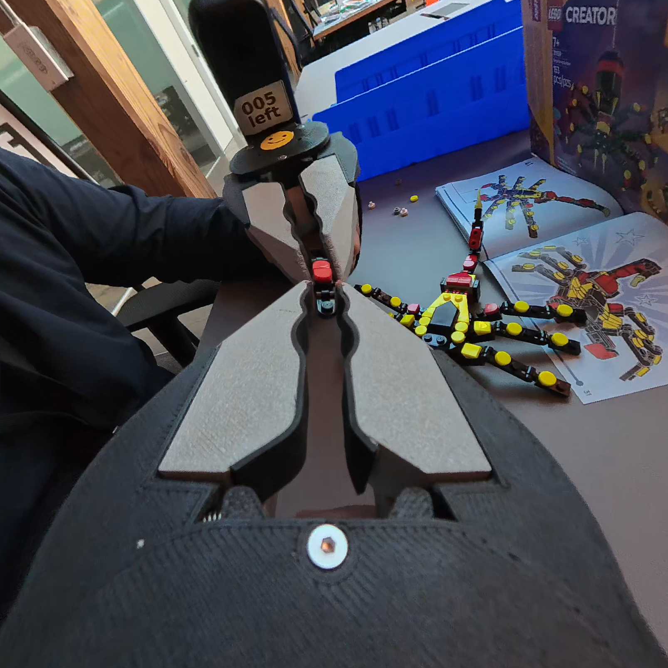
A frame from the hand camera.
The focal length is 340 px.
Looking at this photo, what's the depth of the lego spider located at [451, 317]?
About 22.1 cm
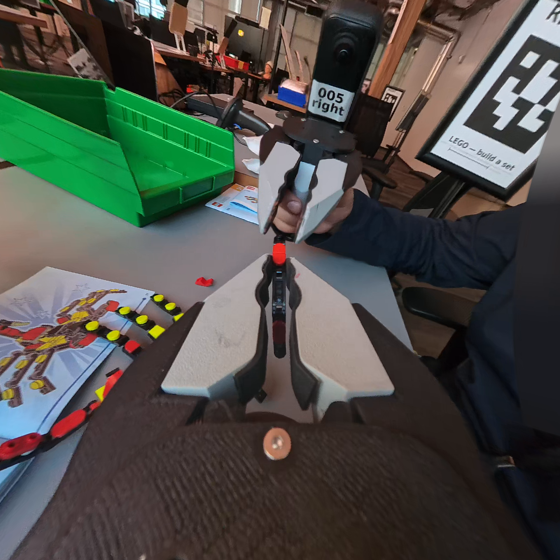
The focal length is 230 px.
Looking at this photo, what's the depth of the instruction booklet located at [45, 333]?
About 17.8 cm
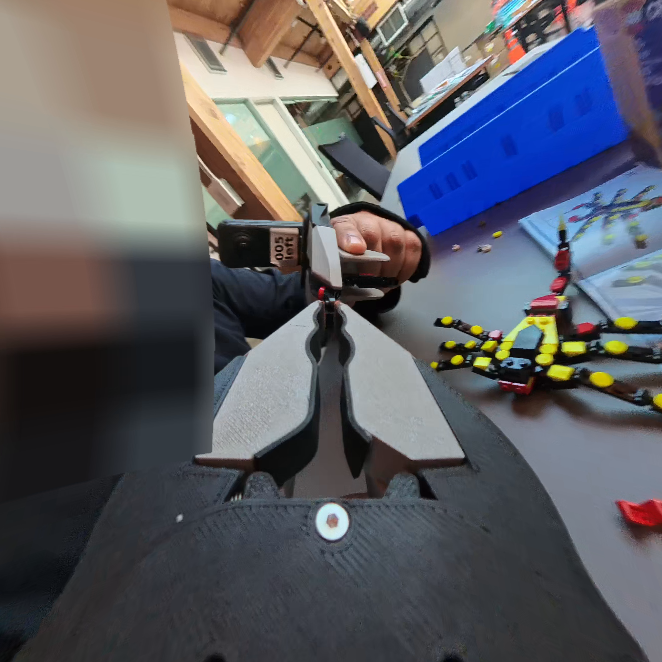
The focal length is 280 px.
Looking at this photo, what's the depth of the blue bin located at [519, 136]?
About 33.0 cm
